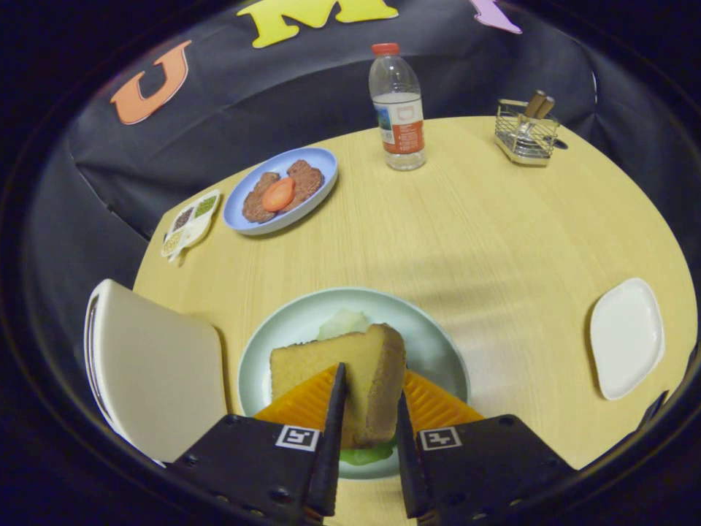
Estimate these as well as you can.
The picture puts the bread @ x=366, y=375 at a depth of 11.3 centimeters.
The depth of pixel x=219, y=200 is 43.4 centimeters.
Between pixel x=467, y=220 and pixel x=241, y=410, the one that lies farther from the camera is pixel x=467, y=220.
The camera is separated from pixel x=178, y=231 by 39.1 centimeters.
In this image, the depth of pixel x=526, y=145 is roughly 24.2 centimeters.
Comparing pixel x=444, y=382 with pixel x=257, y=370, the object at greater depth is pixel x=257, y=370.
